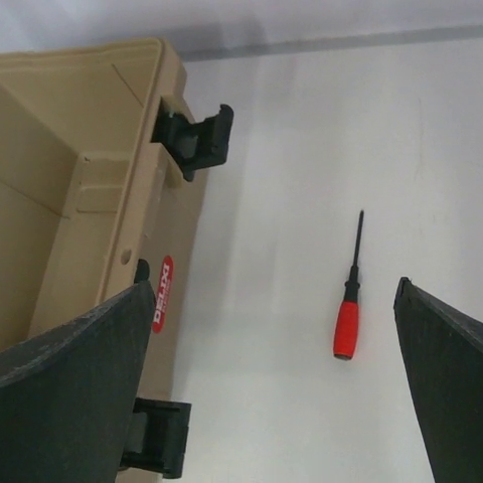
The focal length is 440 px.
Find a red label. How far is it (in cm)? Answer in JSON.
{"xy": [166, 274], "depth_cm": 43.7}
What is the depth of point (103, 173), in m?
0.58
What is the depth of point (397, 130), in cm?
52.0
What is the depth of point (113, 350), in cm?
11.1
